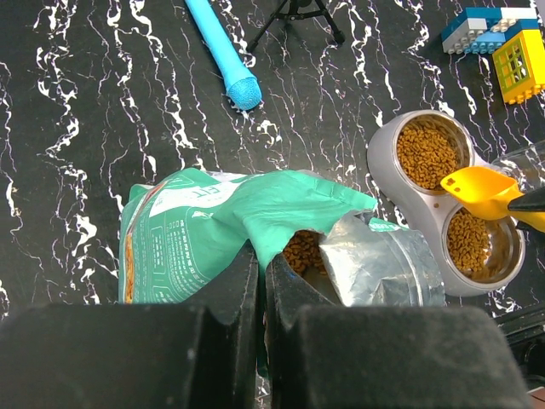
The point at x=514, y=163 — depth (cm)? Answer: Maybe 45.8 cm.
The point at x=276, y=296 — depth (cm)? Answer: Maybe 8.5 cm.
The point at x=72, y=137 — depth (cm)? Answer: Maybe 48.6 cm.
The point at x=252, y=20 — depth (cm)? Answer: Maybe 55.1 cm.
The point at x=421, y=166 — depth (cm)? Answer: Maybe 50.8 cm.
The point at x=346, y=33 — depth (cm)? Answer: Maybe 57.0 cm.
